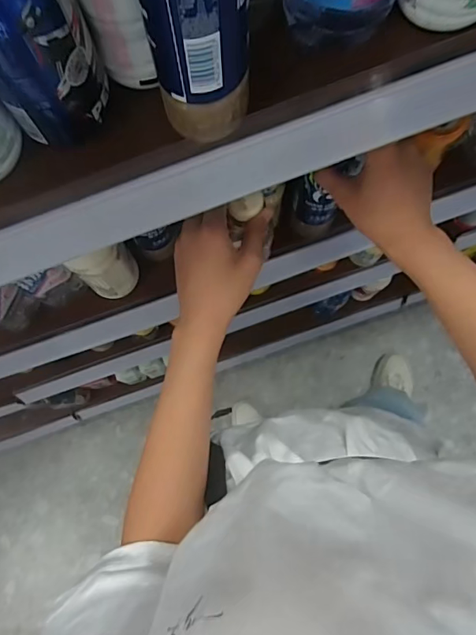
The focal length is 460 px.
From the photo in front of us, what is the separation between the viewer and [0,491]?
1.39 m

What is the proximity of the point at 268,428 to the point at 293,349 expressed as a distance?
37.28 inches

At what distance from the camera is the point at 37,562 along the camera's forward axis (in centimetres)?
136.7

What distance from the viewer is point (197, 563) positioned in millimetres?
267

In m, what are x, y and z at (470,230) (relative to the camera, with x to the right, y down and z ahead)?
(0.432, -0.158, 0.933)

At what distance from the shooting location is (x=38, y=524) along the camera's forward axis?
1.39 metres

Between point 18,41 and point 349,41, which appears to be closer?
point 18,41

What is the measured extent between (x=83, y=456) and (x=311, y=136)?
4.331ft

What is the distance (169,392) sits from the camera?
387 millimetres

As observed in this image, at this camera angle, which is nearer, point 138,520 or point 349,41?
point 349,41

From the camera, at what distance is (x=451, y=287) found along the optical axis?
382mm

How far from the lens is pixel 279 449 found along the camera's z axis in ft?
1.32

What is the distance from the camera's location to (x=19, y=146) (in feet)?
0.99

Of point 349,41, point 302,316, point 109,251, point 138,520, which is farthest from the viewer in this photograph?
point 302,316

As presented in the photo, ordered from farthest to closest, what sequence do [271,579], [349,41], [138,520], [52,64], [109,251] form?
[109,251], [138,520], [349,41], [52,64], [271,579]

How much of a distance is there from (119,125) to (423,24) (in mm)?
201

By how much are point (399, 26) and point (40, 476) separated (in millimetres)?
1479

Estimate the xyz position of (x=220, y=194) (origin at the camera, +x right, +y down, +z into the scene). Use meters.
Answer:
(-0.014, -0.087, 0.341)

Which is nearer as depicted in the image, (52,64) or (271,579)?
(271,579)

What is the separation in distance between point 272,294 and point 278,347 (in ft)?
1.60

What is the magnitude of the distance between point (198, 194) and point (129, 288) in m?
0.29

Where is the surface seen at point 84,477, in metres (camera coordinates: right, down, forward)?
(-0.496, 0.516, 1.396)

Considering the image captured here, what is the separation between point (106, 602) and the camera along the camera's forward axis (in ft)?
1.02
